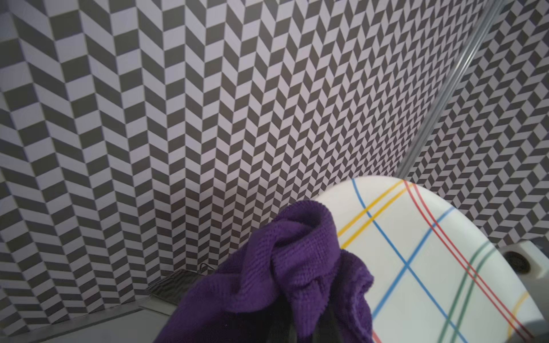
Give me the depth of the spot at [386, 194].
16.4 centimeters

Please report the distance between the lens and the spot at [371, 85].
46.1 centimeters

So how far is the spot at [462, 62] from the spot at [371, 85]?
36.8 centimeters

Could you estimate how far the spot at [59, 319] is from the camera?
38.1 centimeters

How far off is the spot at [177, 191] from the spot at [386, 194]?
36.7 centimeters

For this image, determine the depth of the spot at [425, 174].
72.4 centimeters

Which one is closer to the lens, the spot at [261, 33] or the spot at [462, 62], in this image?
the spot at [261, 33]

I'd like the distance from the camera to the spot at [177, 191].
38.0 centimeters

